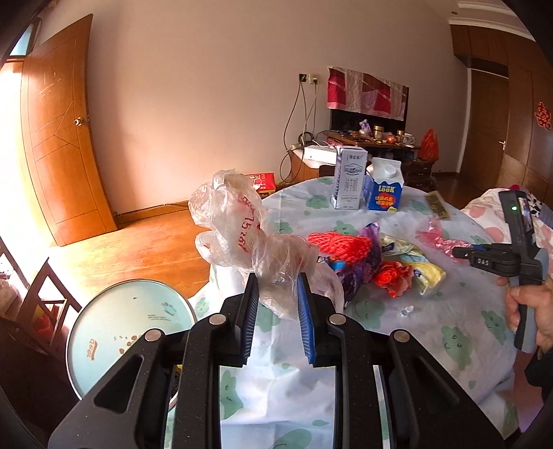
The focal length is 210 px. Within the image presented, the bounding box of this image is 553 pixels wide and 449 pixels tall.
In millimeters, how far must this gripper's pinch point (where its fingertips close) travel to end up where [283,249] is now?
21

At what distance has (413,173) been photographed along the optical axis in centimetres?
172.9

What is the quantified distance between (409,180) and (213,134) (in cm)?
182.2

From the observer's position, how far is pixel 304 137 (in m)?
1.655

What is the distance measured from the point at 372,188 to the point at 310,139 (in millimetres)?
1425

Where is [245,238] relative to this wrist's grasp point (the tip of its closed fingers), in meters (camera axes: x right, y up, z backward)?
(-0.018, 0.028, 0.007)

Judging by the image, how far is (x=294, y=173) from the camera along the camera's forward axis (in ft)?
5.809

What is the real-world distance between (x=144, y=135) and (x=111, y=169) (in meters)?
0.396

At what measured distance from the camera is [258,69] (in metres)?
1.297

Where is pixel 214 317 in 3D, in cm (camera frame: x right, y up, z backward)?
(-2.4, -3.6, -7.6)

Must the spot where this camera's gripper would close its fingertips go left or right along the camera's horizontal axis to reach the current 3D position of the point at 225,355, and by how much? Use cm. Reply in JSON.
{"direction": "left", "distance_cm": 1.8}

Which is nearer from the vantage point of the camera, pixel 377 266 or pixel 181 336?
pixel 181 336

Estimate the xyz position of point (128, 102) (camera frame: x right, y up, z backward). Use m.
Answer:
(-1.101, 0.920, -1.086)

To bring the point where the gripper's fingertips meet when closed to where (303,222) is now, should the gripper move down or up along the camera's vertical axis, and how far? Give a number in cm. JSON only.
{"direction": "up", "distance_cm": 4.2}

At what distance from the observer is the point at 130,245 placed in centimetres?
129.5

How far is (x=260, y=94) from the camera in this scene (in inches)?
55.54

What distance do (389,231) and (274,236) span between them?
1.045 ft

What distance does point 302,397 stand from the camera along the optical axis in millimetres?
142

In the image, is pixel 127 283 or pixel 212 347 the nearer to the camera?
pixel 212 347

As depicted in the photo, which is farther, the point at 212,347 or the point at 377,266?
the point at 377,266

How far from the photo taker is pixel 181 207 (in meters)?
1.664

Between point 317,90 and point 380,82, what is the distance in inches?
24.03

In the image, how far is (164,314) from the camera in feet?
1.006

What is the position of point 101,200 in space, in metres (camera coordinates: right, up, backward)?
(-1.398, 0.209, -1.264)

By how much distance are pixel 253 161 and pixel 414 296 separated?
64.22 inches

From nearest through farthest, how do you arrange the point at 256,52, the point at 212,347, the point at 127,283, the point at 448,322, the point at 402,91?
1. the point at 212,347
2. the point at 448,322
3. the point at 127,283
4. the point at 256,52
5. the point at 402,91

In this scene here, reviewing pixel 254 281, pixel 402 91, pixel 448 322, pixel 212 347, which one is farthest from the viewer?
pixel 402 91
